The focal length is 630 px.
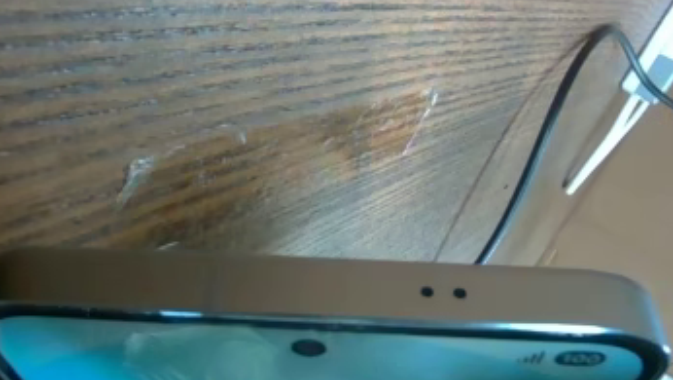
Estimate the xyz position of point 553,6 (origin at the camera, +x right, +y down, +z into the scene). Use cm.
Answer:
(6.3, -5.3, 19.0)

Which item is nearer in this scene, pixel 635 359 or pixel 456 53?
pixel 635 359

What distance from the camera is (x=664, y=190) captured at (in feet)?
2.58

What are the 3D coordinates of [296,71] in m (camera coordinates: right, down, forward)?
(-0.006, -0.018, 0.096)

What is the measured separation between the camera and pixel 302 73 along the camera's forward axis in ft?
0.32

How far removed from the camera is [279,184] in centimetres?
11.1

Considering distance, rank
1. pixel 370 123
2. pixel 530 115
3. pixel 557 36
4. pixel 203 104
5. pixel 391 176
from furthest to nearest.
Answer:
pixel 530 115
pixel 557 36
pixel 391 176
pixel 370 123
pixel 203 104

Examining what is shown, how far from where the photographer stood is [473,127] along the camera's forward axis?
19.5cm

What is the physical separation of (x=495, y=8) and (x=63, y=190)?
4.45 inches

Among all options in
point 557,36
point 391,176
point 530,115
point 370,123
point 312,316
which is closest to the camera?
point 312,316

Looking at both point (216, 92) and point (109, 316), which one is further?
point (216, 92)

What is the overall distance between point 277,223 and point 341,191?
2.3 centimetres

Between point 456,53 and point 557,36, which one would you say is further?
point 557,36

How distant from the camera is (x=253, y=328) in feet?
0.21

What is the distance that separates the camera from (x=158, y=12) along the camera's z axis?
68 mm

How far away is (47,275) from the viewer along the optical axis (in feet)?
0.21

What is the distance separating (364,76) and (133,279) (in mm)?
65

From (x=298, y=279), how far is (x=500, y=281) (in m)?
0.02

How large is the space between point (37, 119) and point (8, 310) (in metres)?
0.02

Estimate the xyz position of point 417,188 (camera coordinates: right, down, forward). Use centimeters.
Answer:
(2.3, 0.0, 18.1)

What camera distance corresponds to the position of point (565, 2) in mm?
199

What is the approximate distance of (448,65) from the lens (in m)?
0.15
